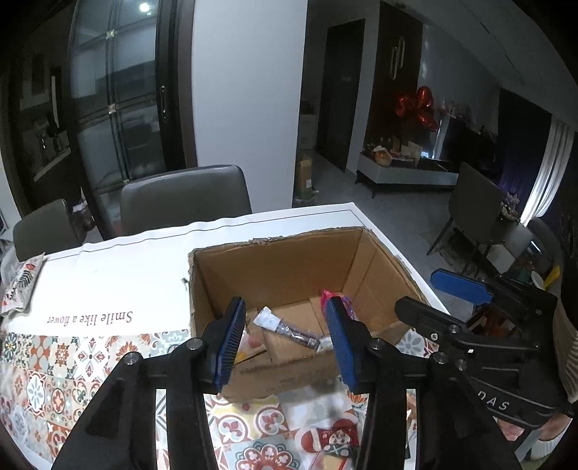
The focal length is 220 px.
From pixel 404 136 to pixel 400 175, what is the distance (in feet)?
1.815

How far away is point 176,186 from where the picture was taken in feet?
1.740

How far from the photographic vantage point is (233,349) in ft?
0.306

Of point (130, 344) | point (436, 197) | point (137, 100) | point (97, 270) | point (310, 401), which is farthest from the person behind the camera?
point (436, 197)

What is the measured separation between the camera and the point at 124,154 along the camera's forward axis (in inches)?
40.06

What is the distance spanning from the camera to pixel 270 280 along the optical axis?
30.9cm

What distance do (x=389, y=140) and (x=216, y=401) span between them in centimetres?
276.1

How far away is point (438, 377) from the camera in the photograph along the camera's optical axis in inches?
2.20

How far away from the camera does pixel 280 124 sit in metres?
1.151

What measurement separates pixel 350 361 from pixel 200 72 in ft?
4.159

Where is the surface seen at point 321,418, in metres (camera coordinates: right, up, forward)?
(0.048, -0.232, 0.232)

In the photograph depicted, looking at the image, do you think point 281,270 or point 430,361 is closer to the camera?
point 430,361

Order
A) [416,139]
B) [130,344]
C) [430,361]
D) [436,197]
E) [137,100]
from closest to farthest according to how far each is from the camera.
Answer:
[430,361] < [130,344] < [137,100] < [416,139] < [436,197]

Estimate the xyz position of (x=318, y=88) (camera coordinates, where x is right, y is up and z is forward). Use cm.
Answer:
(49.2, 244.0, 280.1)

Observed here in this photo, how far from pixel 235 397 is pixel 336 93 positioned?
10.793 ft

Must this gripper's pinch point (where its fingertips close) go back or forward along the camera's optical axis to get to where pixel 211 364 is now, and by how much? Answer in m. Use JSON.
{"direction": "back", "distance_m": 0.058}

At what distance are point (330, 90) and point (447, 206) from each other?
2.303 meters

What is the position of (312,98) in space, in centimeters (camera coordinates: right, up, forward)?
(41.2, 231.1, 291.8)

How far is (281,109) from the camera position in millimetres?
1091

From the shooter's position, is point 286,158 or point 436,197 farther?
point 436,197

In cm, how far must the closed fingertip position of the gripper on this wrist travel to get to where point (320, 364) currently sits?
9.7

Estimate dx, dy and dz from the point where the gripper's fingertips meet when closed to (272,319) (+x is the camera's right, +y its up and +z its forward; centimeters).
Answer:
(-2.1, -7.5, 19.3)

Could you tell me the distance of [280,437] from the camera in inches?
8.23

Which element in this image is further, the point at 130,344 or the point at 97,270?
the point at 97,270

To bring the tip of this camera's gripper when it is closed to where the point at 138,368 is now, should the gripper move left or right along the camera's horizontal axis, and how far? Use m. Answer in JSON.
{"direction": "left", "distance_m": 0.055}

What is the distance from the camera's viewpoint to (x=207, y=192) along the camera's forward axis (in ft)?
1.832

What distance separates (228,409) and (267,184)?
1.311m
